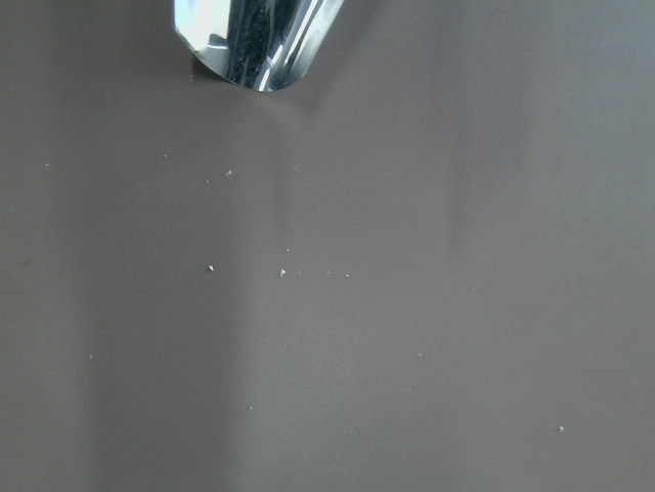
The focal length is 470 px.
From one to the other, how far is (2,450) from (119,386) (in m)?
0.089

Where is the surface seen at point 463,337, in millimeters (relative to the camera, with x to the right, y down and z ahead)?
(78, 54, 275)

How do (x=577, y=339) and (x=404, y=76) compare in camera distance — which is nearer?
(x=404, y=76)

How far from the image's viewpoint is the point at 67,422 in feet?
0.948

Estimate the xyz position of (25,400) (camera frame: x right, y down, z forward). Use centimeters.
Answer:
(-18.5, 9.5, 28.7)

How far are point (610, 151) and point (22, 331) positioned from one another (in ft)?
1.151

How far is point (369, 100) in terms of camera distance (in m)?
0.255

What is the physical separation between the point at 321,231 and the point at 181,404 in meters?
0.135

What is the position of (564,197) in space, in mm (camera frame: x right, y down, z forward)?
(130, -26, 261)

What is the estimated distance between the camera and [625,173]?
0.846ft

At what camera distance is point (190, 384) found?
0.283 m

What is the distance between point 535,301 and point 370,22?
0.179 metres

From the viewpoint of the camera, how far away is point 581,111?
25.3 centimetres

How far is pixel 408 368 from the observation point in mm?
279

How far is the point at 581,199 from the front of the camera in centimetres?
26.1

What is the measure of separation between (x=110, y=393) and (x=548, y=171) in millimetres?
284

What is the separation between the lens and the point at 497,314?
10.72 inches

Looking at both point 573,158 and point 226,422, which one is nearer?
point 573,158

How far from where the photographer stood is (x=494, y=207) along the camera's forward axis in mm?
263

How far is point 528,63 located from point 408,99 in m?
0.065
